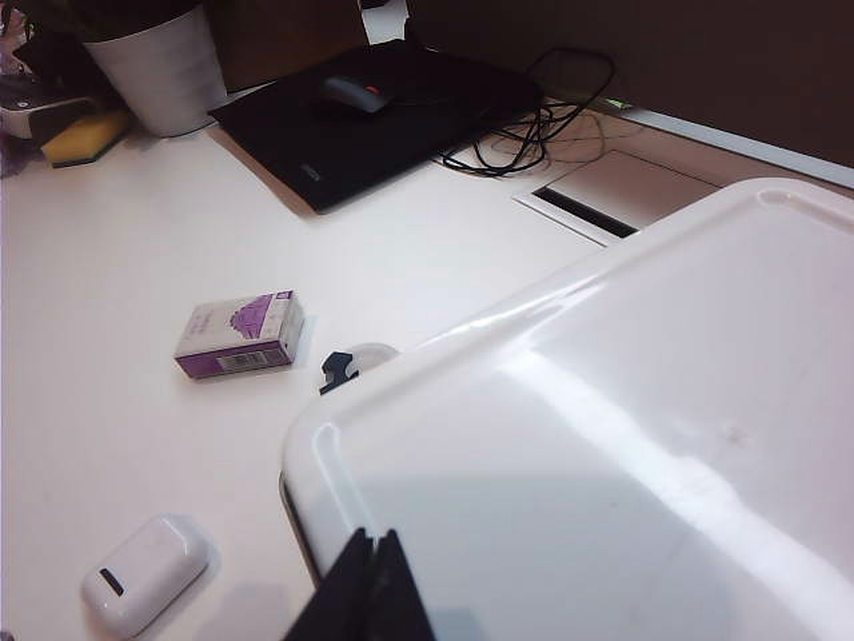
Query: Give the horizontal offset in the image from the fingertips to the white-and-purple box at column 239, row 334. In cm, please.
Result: 12.8 centimeters to the left
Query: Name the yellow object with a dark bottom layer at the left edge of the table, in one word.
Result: Sponge
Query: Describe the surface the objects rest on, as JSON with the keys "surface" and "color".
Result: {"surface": "table", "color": "white"}
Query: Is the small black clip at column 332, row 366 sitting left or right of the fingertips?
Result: left
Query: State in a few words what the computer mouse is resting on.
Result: A black mouse pad
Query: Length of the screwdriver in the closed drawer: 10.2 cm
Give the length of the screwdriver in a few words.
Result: 10.2 cm
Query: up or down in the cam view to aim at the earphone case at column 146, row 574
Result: down
